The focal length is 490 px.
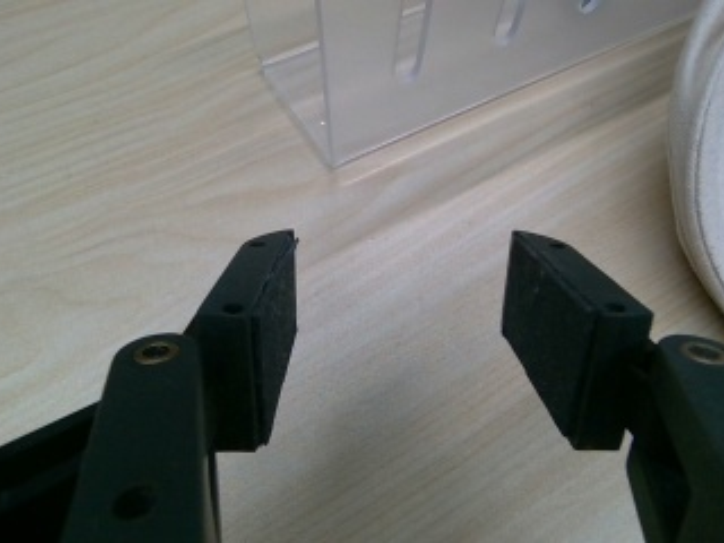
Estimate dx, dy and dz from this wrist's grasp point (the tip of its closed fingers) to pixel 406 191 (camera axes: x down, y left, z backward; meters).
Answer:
(-0.030, -0.004, -0.061)

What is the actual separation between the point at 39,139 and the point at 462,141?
15.9cm

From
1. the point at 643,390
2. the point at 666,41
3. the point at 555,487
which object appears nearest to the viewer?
the point at 643,390

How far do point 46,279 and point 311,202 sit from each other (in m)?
0.087

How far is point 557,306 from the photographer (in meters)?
0.080

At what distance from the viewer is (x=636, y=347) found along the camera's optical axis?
7.3cm

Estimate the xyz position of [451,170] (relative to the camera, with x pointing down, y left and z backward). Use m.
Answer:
(-0.036, -0.032, -0.176)

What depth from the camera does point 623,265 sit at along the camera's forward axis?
0.157 meters

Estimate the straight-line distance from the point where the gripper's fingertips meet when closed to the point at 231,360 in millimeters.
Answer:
50

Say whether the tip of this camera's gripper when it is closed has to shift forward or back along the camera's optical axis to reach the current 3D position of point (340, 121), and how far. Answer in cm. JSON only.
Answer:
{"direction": "forward", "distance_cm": 4.7}

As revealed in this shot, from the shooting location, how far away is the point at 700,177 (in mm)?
143

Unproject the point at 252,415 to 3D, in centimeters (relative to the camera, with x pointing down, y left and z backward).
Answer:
(2.2, 1.7, -7.7)

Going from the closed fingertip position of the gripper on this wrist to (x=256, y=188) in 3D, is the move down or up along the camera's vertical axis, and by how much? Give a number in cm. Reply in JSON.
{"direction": "up", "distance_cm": 3.1}

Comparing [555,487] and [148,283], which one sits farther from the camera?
[148,283]

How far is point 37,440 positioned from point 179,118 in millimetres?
153

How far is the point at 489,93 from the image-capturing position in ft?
0.616

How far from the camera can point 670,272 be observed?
15.5 cm

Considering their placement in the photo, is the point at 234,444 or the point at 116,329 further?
the point at 116,329

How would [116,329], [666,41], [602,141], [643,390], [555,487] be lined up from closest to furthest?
[643,390] → [555,487] → [116,329] → [602,141] → [666,41]

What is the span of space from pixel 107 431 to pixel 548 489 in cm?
10.9

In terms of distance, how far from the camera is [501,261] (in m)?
0.158

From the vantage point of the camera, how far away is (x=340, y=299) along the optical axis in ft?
0.496

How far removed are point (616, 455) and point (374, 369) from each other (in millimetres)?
68

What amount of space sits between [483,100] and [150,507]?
180 mm

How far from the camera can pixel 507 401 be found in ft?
0.442

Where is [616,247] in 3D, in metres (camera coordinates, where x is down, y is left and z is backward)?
(-0.008, -0.084, -0.160)

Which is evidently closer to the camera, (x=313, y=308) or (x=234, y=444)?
(x=234, y=444)
